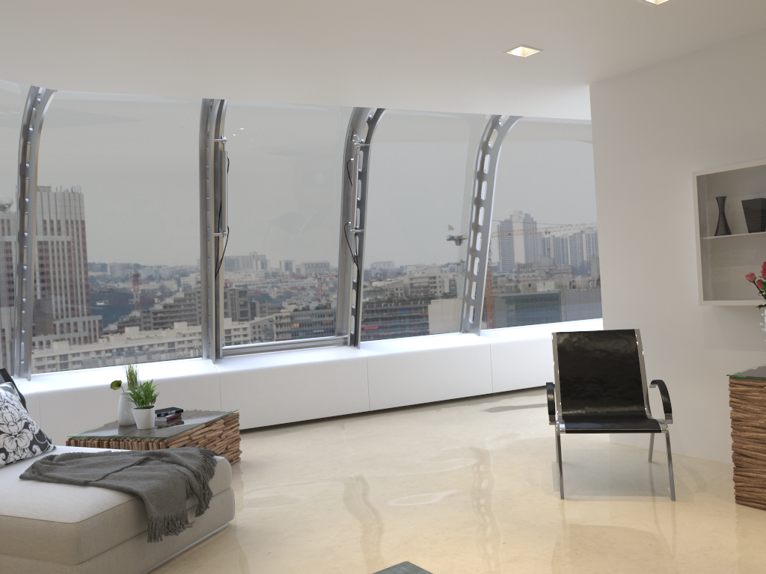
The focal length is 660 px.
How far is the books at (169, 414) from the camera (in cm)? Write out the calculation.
Edge pixels: (155, 416), (183, 411)
True size ~ 22.4 cm
Size in pixels = sqrt((183 - 155)**2 + (416 - 411)**2) = 28 px
Depth = focal length * true size / size in pixels = 660 * 22.4 / 28 = 528.0 cm
